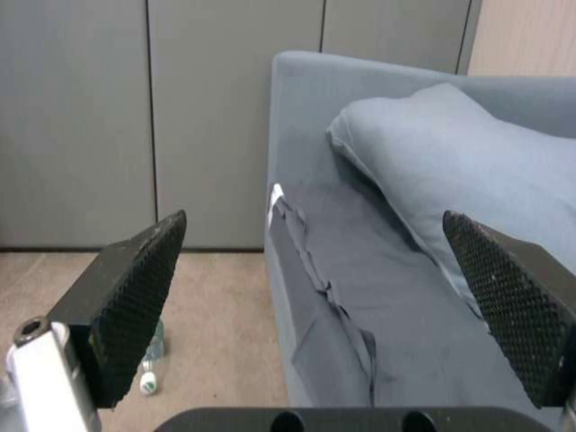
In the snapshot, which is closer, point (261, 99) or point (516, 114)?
point (516, 114)

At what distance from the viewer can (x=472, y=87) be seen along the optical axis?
0.996m

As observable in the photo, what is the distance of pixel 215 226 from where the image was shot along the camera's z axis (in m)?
1.289

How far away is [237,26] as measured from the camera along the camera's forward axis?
104.4 cm

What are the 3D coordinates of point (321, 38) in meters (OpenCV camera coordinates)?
(0.121, -0.507, 1.112)

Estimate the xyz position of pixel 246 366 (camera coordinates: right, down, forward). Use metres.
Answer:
(-0.116, 0.307, 0.792)

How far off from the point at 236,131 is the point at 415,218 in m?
0.790

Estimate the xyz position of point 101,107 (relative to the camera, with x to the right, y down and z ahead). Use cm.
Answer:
(-68.2, -29.5, 105.3)

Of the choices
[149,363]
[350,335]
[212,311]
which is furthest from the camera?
[212,311]

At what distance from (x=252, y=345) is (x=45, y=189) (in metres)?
0.944

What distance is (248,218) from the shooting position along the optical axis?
51.31 inches

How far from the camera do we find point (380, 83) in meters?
1.018

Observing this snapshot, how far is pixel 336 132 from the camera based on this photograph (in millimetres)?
922

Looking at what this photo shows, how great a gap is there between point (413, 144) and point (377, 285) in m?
0.284

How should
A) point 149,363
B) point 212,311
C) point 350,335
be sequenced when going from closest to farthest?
point 350,335, point 149,363, point 212,311

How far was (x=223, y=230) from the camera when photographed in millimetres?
1303

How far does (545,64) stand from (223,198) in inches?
46.52

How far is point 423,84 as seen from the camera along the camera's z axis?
104.3 centimetres

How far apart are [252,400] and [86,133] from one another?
94.3 cm

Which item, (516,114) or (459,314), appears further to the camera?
(516,114)

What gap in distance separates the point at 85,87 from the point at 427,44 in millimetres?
1307

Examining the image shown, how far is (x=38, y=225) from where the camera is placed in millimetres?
1155

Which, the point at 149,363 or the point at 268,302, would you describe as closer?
the point at 149,363
